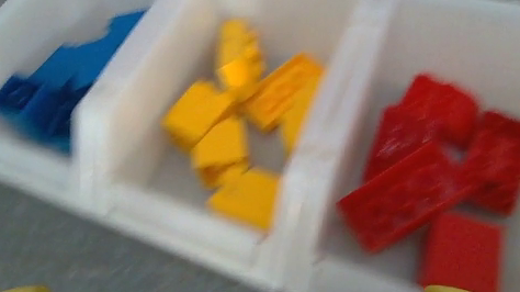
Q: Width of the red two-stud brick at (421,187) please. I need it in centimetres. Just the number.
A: 3.4
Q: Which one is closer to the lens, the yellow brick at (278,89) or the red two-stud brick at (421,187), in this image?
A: red two-stud brick
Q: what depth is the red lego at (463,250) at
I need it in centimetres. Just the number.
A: 20.8
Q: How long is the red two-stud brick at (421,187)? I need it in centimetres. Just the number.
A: 6.5
